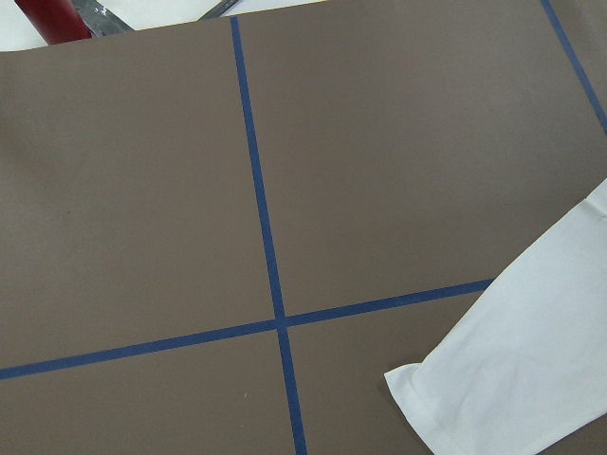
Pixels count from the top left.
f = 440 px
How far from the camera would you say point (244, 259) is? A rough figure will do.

46 cm

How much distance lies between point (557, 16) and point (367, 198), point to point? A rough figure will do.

36 cm

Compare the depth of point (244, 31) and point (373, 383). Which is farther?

Point (244, 31)

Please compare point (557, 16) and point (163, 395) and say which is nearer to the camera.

Point (163, 395)

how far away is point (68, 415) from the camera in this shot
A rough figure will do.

41 cm

